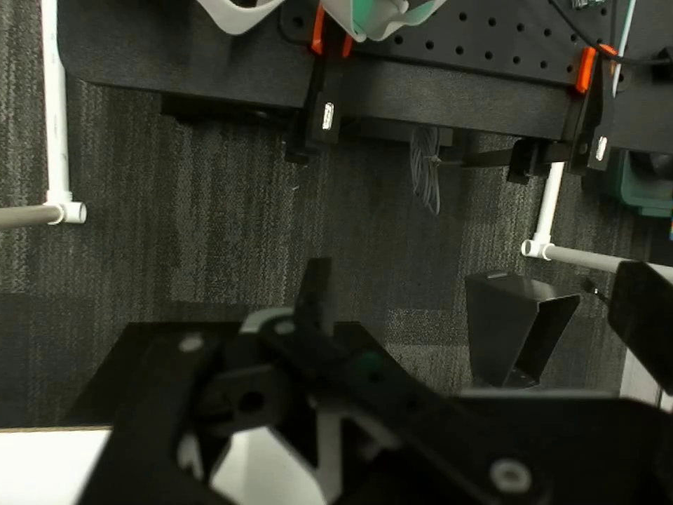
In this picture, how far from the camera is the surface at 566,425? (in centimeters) 8.5 cm from the camera.
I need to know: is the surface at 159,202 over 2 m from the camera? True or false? False.
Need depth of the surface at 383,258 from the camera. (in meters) Roughly 1.216 m from the viewpoint.
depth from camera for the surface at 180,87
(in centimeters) Depth: 38.2 cm.
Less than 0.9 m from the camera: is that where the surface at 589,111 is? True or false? True.
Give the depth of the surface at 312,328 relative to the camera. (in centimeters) The depth is 11.6 cm.
